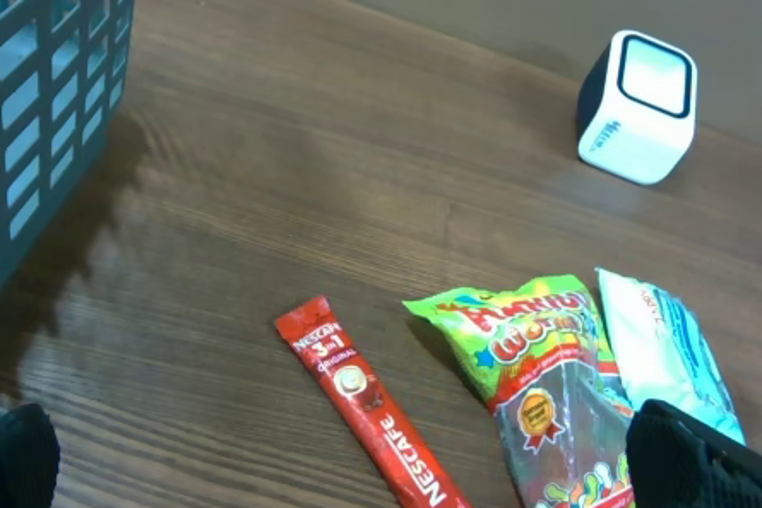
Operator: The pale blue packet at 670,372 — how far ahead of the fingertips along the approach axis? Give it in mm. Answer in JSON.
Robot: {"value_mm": 195}
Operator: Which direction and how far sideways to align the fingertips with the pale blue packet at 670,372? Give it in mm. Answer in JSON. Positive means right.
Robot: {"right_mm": 198}
